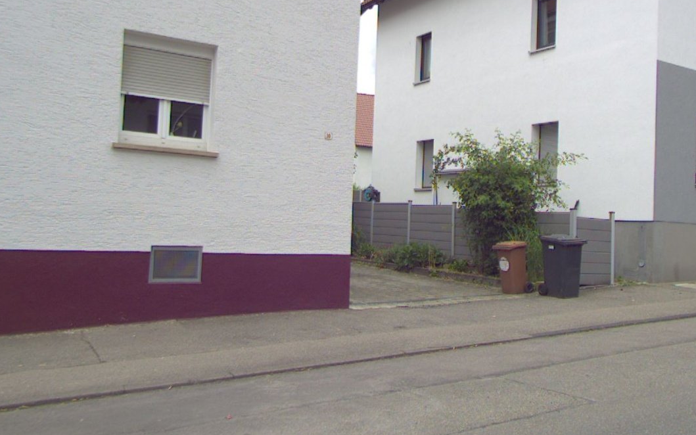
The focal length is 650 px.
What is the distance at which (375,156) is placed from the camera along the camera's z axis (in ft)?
72.6

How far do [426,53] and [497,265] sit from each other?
31.8 feet

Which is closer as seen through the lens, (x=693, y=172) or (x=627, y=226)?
(x=627, y=226)

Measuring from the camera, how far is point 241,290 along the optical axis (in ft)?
29.2

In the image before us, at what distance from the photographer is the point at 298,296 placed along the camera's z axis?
30.6 ft

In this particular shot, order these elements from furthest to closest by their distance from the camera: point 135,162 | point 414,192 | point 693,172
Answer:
1. point 414,192
2. point 693,172
3. point 135,162

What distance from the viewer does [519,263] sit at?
39.0 feet

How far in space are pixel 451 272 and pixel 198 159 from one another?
709cm

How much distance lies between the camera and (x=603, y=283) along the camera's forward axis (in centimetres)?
1239

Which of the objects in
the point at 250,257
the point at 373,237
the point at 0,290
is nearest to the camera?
the point at 0,290

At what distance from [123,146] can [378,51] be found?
1537cm

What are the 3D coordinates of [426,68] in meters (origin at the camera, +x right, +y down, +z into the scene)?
(2.41, -4.44, 19.79)

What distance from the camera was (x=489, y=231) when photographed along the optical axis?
13.5 m

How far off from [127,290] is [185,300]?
0.76m

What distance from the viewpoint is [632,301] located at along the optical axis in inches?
410

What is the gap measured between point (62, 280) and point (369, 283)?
6054 millimetres

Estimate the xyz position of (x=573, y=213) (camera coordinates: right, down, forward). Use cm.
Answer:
(431, -9, 1241)

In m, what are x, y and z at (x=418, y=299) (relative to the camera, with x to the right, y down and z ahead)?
(1.11, 1.26, 10.38)

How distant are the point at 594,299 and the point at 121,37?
827 cm

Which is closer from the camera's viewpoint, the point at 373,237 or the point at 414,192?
the point at 373,237

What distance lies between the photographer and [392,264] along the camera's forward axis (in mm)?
15783

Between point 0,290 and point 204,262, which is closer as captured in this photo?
point 0,290

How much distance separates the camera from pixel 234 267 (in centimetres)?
884
